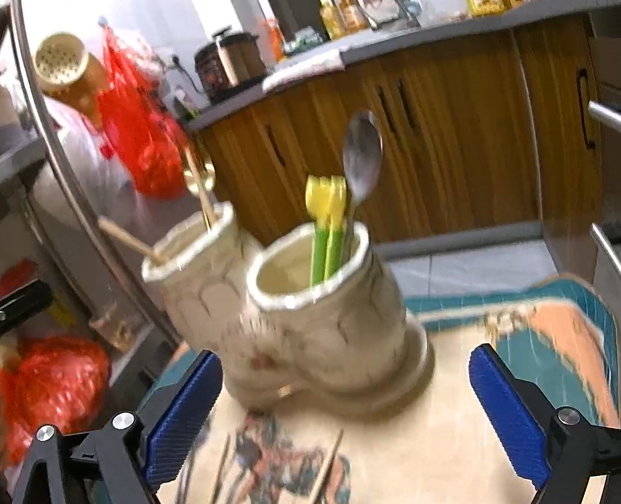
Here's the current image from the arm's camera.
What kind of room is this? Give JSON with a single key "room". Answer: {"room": "kitchen"}
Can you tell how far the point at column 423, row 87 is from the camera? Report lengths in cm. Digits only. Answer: 81.0
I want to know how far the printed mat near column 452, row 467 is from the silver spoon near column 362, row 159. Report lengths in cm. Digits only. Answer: 19.7
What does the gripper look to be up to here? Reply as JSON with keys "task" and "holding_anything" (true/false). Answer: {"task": "seems to be picking up or sorting utensils at a ceramic holder", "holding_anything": false}
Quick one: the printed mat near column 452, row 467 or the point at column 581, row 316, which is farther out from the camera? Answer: point at column 581, row 316
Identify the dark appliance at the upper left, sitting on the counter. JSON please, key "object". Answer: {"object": "looks like a rice cooker or electric pressure cooker"}
